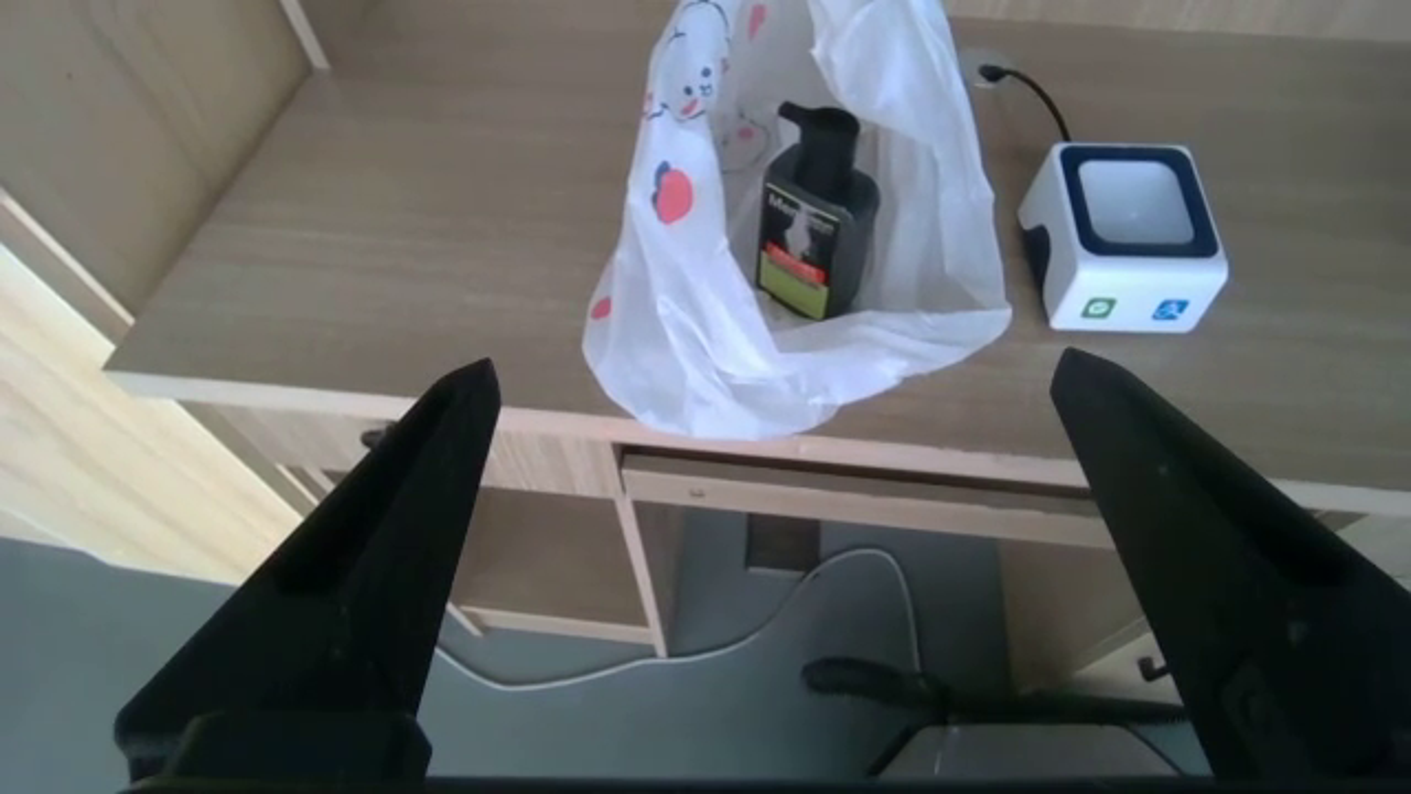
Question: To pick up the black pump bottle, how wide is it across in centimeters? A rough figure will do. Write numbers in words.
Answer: Seven centimetres

